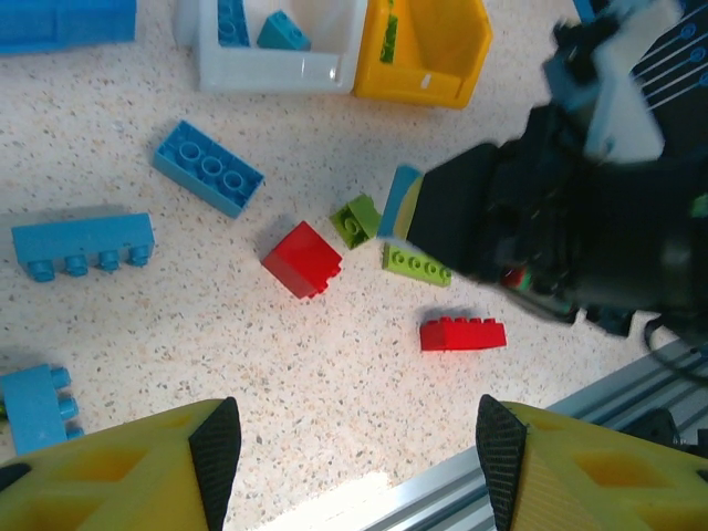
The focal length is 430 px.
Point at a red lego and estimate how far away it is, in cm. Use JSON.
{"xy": [303, 260], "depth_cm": 28.3}
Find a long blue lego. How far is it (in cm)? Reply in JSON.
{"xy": [40, 414], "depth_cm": 19.7}
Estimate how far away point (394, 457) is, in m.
0.31
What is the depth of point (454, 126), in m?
0.44
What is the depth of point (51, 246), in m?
0.22
